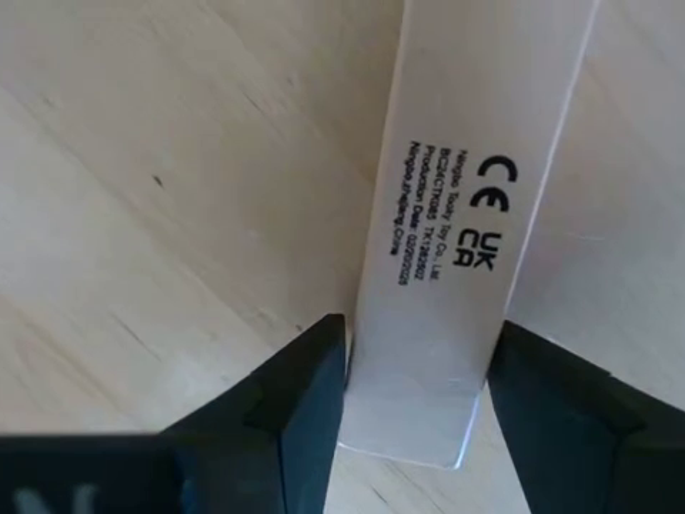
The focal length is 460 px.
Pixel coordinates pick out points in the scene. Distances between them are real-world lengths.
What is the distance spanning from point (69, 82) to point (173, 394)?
0.258 feet

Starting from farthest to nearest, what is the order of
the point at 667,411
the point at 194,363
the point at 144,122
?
the point at 194,363 → the point at 144,122 → the point at 667,411

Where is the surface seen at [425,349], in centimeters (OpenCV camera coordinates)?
(1.7, 1.8, 9.2)

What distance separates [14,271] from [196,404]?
56 millimetres

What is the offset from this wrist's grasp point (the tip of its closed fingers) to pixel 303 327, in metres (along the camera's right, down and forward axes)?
(-0.028, -0.001, 0.003)

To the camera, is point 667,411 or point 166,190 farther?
point 166,190

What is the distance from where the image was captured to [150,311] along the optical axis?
0.388 feet

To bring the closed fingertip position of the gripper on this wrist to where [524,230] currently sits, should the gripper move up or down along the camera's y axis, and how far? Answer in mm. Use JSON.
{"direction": "up", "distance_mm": 23}

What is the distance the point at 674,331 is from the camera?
9.5cm

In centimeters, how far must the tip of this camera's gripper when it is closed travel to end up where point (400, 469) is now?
4.1

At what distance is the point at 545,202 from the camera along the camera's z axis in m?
0.090

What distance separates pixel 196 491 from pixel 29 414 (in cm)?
13.2

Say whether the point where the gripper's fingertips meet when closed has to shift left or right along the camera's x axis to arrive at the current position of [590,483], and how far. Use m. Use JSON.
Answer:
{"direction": "right", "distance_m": 0.018}

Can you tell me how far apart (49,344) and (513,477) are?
0.127 metres

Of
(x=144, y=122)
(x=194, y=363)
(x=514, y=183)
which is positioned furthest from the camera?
(x=194, y=363)

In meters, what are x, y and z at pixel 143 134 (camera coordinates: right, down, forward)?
(-0.042, -0.026, 0.101)

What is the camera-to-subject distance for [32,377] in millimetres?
134

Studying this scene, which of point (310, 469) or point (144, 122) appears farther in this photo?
point (144, 122)

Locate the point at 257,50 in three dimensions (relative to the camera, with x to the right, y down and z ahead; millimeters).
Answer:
(-16, -40, 90)

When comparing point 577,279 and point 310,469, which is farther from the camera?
point 577,279

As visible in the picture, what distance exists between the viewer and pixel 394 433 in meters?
0.102

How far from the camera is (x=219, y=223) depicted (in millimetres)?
105

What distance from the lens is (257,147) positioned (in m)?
0.097

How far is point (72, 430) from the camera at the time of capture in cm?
13.9

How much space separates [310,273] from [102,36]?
2.49 inches

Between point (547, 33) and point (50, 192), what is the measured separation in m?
0.108

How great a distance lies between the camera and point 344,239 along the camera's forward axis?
0.332ft
